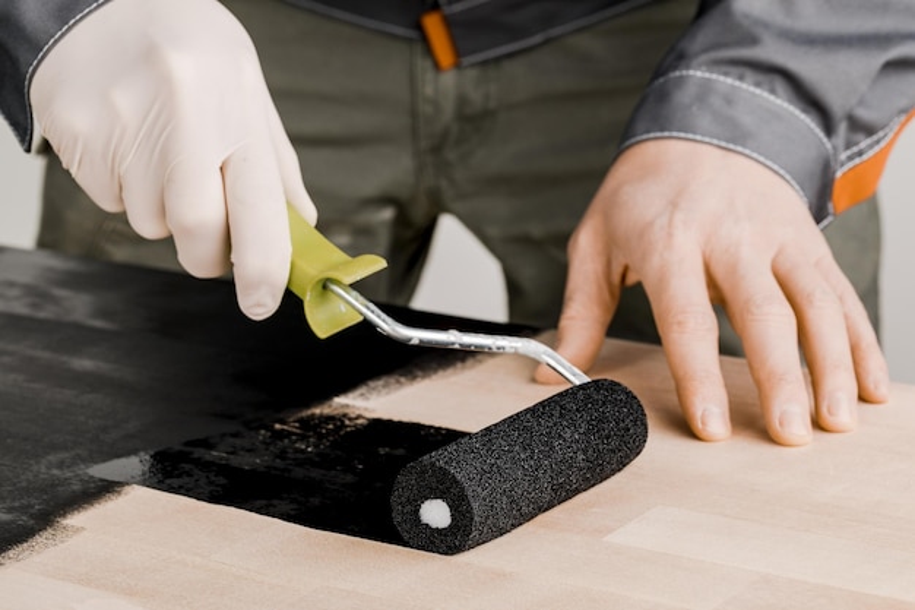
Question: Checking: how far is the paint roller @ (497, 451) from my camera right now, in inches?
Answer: Estimated at 30.6 in.

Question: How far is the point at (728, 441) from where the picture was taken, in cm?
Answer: Looks like 85.3 cm.

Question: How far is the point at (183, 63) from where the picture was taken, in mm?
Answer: Looks like 882 mm.

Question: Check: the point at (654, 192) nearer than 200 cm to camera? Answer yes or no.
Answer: Yes

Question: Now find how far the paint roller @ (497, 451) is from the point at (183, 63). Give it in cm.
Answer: 24.0 cm or so.

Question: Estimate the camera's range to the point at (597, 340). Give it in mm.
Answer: 946 mm from the camera.

